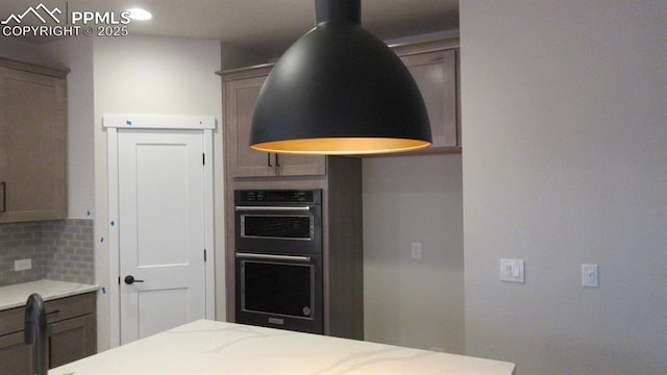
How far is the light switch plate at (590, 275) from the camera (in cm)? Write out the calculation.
Edges: (590, 263), (590, 287)
True size ≈ 10.7 cm
Apparent size = 287 - 263 = 24 px
Focal length ≈ 470 px
Distance = focal length × true size / apparent size = 470 × 10.7 / 24 = 209.5 cm
